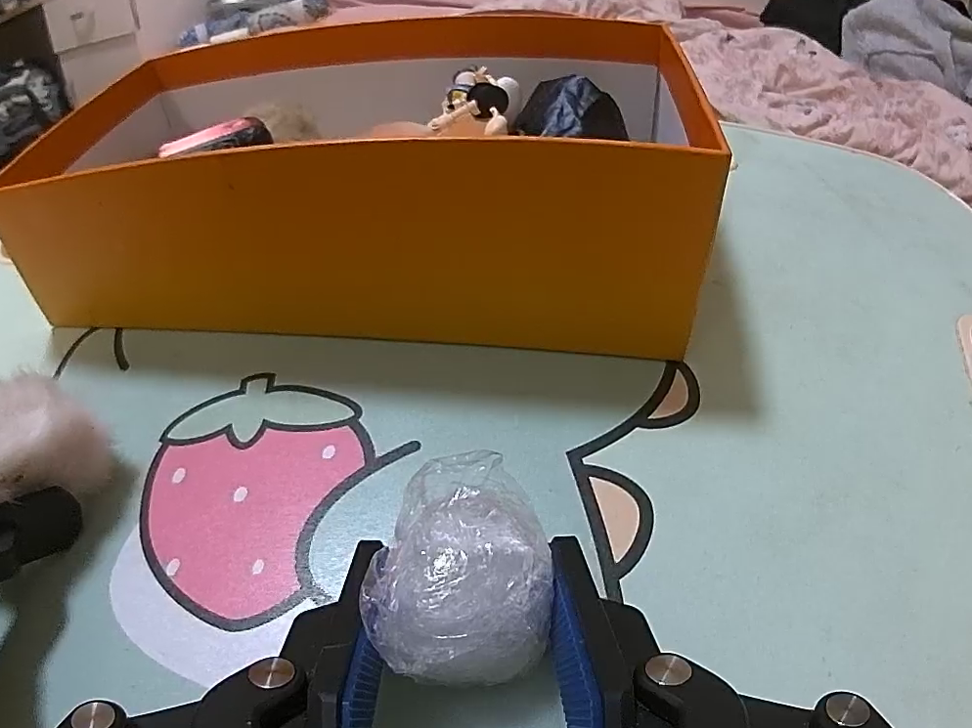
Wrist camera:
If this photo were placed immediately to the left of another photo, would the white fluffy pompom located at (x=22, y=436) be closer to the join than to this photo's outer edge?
No
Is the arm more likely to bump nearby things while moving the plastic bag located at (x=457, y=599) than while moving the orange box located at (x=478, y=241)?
No
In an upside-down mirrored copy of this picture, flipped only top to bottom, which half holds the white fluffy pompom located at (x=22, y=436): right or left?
Left
